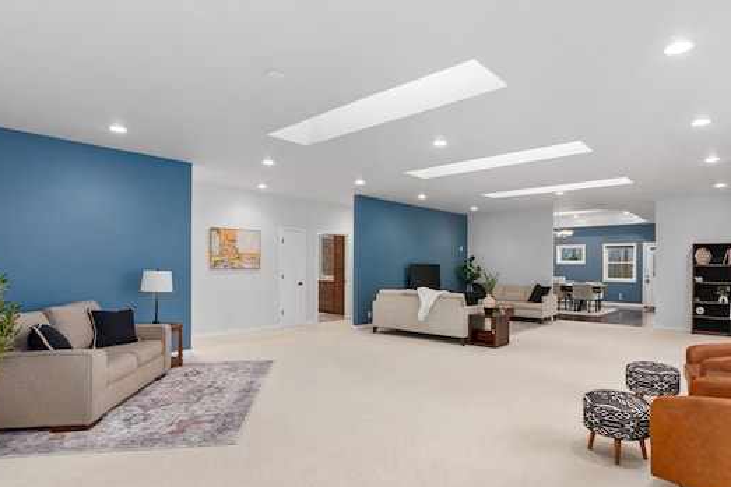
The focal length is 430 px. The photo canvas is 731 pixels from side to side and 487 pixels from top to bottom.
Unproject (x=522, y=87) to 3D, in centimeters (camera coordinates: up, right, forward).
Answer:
(122, 123, 335)

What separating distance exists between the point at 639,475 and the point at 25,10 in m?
4.53

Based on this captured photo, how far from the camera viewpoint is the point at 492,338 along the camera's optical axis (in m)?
6.63

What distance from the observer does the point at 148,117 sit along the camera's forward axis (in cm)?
426

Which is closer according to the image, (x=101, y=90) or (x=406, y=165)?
(x=101, y=90)

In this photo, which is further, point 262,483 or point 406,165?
point 406,165

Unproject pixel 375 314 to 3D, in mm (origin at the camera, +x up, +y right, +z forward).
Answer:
(-1372, 196, 8065)

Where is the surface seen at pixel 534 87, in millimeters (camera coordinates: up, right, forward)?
(1219, 1328, 3341)

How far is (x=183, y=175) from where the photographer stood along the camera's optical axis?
6.05 m

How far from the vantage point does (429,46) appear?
8.94 feet

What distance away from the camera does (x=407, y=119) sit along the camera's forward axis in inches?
164

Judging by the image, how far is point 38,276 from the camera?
4.77 metres

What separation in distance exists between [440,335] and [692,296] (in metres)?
5.09

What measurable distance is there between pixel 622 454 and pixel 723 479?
2.71 feet

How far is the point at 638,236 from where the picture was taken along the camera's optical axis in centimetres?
1293

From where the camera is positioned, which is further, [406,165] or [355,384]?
[406,165]

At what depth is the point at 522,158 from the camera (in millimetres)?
5837

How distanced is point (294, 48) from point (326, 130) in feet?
6.70

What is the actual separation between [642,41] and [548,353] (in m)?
4.64

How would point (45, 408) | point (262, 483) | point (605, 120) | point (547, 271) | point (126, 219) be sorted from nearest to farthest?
point (262, 483)
point (45, 408)
point (605, 120)
point (126, 219)
point (547, 271)

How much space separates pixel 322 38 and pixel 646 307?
13.5 meters

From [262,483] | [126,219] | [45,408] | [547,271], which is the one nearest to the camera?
[262,483]

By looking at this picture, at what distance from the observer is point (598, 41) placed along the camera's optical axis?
2.62 metres
